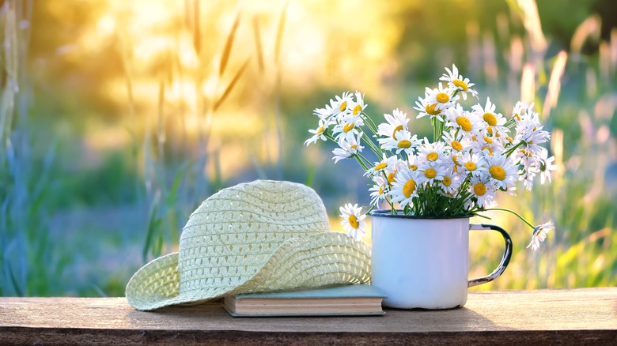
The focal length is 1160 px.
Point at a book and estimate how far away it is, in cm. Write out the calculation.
Pixel: (309, 302)
Endpoints: (224, 305), (385, 297)
Size in the image = √((385 − 224)² + (305 − 297)²) = 161 px
Physical size ≈ 16.3 cm
Depth = focal length × physical size ÷ size in the image = 1160 × 16.3 ÷ 161 = 117.4 cm
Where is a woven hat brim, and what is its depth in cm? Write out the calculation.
Pixel: (268, 277)
Endpoints: (126, 294), (368, 256)
Size in the image = √((368 − 126)² + (294 − 256)²) = 245 px
Physical size ≈ 25.8 cm
Depth = focal length × physical size ÷ size in the image = 1160 × 25.8 ÷ 245 = 122.2 cm
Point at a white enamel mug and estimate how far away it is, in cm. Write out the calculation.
Pixel: (426, 259)
Endpoints: (372, 256), (505, 265)
Size in the image = √((505 − 372)² + (265 − 256)²) = 133 px
Physical size ≈ 13.7 cm
Depth = focal length × physical size ÷ size in the image = 1160 × 13.7 ÷ 133 = 119.5 cm
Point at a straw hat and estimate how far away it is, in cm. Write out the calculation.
Pixel: (251, 249)
Endpoints: (130, 280), (365, 244)
Size in the image = √((365 − 130)² + (280 − 244)²) = 238 px
Physical size ≈ 25.0 cm
Depth = focal length × physical size ÷ size in the image = 1160 × 25.0 ÷ 238 = 121.8 cm
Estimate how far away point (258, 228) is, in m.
1.22
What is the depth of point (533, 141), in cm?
118.7
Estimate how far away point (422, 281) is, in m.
1.20
